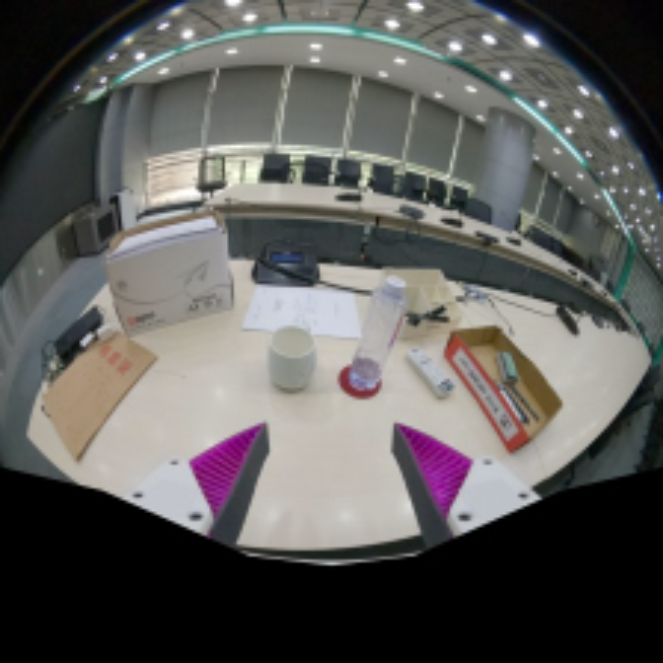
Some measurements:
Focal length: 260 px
the white mug grip opening: 8 cm
the white mug span: 12 cm
camera-nearest of the white box at 173,270 and the bottle: The bottle
the white mug observed depth: 45 cm
